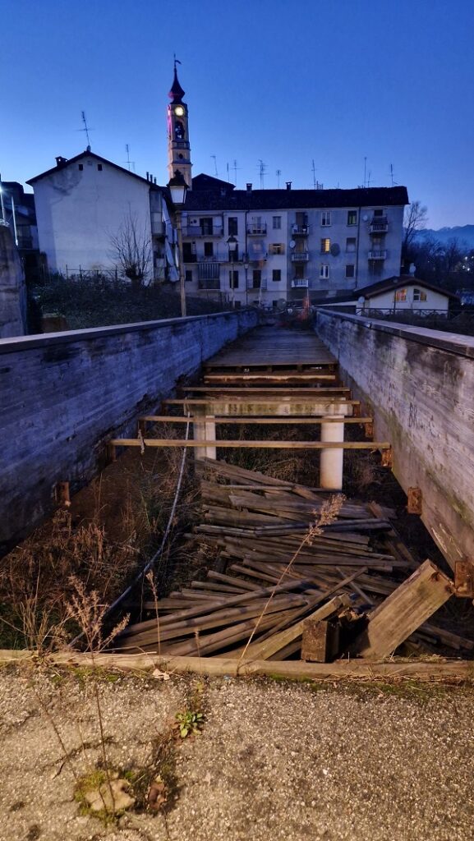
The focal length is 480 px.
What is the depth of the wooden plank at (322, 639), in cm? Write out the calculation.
Opposite edges: (322, 620), (322, 663)
Physical size ≈ 28.7 cm
Size in pixels = 663 - 620 = 43 px
Distance = focal length · physical size / size in pixels = 480 · 28.7 / 43 = 320.4 cm
